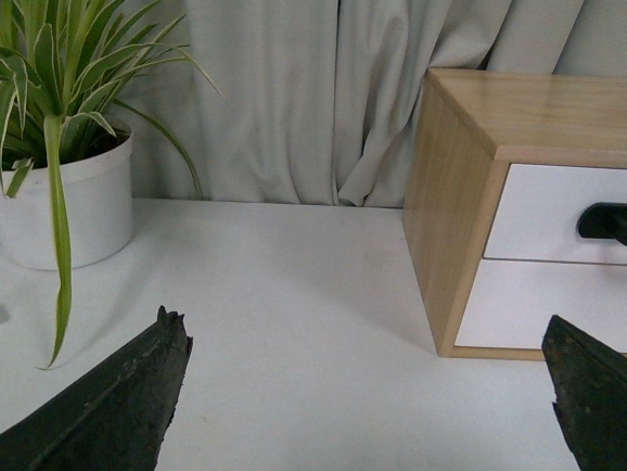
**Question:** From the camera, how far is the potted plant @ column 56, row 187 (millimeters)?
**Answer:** About 366 mm

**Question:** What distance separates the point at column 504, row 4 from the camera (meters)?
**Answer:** About 0.474 m

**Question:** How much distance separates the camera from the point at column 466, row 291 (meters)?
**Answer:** About 0.358 m

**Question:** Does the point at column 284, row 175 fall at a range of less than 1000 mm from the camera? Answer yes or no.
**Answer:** Yes

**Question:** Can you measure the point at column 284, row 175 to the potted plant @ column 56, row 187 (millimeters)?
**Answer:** About 314 mm

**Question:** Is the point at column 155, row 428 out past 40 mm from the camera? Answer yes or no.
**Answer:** Yes

